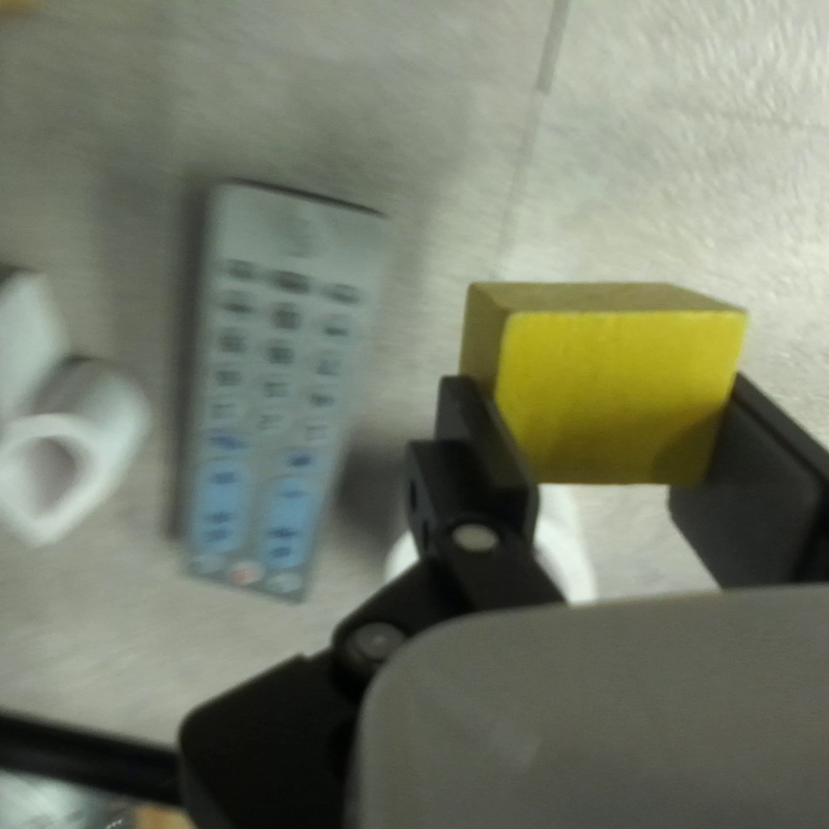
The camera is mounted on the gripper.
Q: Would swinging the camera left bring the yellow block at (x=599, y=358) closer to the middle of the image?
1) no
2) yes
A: 1) no
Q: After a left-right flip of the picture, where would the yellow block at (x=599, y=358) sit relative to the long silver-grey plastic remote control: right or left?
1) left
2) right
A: 1) left
